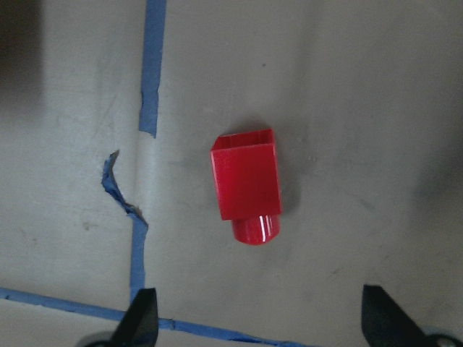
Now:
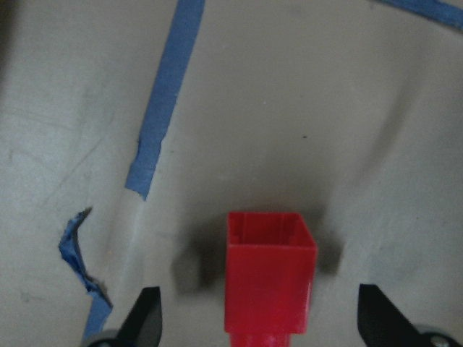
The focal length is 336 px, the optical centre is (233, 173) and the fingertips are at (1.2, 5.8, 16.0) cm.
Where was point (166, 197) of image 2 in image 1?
[169, 133]
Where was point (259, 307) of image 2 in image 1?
[244, 195]
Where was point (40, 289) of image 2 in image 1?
[94, 218]
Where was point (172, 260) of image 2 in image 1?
[184, 182]
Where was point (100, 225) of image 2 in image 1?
[127, 162]
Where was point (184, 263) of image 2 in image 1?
[194, 183]
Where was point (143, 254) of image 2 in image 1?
[162, 181]
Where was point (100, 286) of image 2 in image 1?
[136, 210]
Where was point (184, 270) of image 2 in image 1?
[195, 188]
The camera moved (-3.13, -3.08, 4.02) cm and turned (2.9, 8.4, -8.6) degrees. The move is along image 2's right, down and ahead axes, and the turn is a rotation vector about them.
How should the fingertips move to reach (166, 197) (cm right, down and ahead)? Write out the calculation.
In image 1: (169, 133)
Lens distortion: small
With the camera's turn undone = (169, 133) rotated by (-2.9, -8.4, 8.6) degrees = (123, 136)
Parallax in y = 136 − 197 = -61 px
Pixels from centre = 136 − 173 = -37 px
Depth = (focal length × move down − pixels from centre × move ahead) ÷ parallax = (336 × (-3.08) − (-37) × 4.02) ÷ (-61) = (-1034.88 − (-148.74)) ÷ (-61) = -886.14 ÷ (-61) = 14.5 cm
Right of the camera = (x − centre x) × depth ÷ focal length = (166 − 233) × 14.5 ÷ 336 = -2.9 cm
Down from the camera = (y − centre y) × depth ÷ focal length = (197 − 173) × 14.5 ÷ 336 = 1.0 cm
Offset = (right, down, depth) − fingertips = (-2.9, 1.0, 14.5) − (1.2, 5.8, 16.0) = (-4.1, -4.8, -1.5) cm
If I closed now, would that point be between the fingertips? no
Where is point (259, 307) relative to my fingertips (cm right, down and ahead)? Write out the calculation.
In image 1: (244, 195)
Lens distortion: small
With the camera's turn undone = (244, 195) rotated by (-2.9, -8.4, 8.6) degrees = (190, 210)
Parallax in y = 210 − 307 = -97 px
Pixels from centre = 210 − 173 = 37 px
Depth = (focal length × move down − pixels from centre × move ahead) ÷ parallax = (336 × (-3.08) − 37 × 4.02) ÷ (-97) = (-1034.88 − 148.74) ÷ (-97) = -1183.62 ÷ (-97) = 12.2 cm
Right of the camera = (x − centre x) × depth ÷ focal length = (259 − 233) × 12.2 ÷ 336 = 0.9 cm
Down from the camera = (y − centre y) × depth ÷ focal length = (307 − 173) × 12.2 ÷ 336 = 4.9 cm
Offset = (right, down, depth) − fingertips = (0.9, 4.9, 12.2) − (1.2, 5.8, 16.0) = (-0.3, -0.9, -3.8) cm
If I closed now, would that point be between the fingertips? maybe
